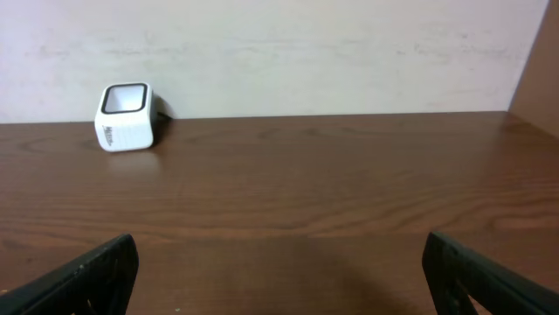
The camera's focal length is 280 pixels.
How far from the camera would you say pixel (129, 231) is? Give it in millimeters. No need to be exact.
329
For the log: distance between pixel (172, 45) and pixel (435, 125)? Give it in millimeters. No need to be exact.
522
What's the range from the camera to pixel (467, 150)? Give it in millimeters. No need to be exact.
466
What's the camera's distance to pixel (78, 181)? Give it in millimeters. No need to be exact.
413
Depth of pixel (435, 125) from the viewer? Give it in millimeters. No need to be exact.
548
